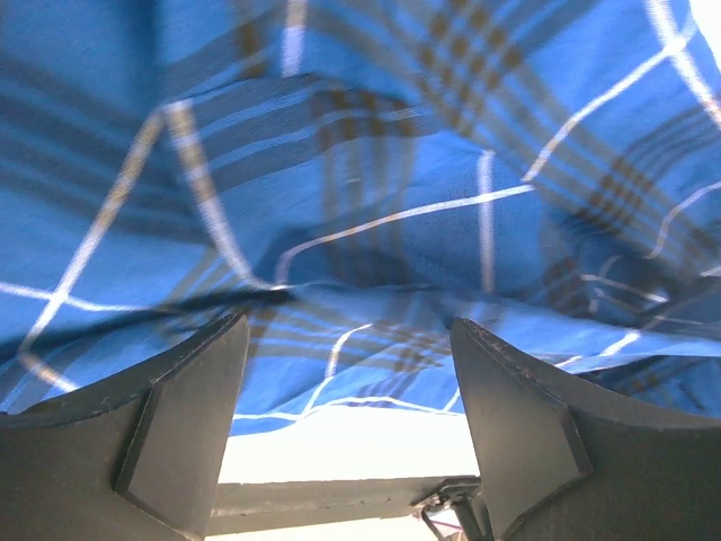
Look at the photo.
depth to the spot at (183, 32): 10.1 centimeters
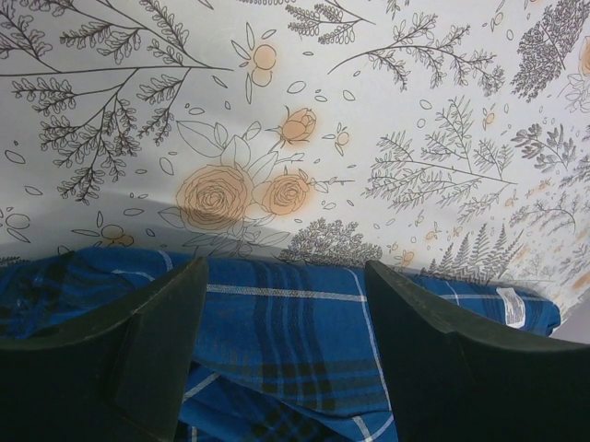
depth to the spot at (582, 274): 52.6 centimeters
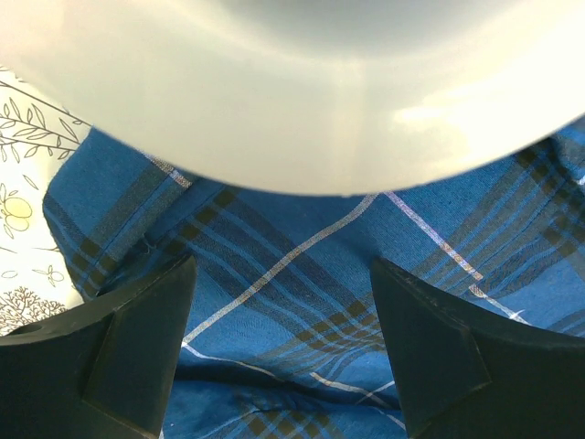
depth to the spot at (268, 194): 13.6 centimeters
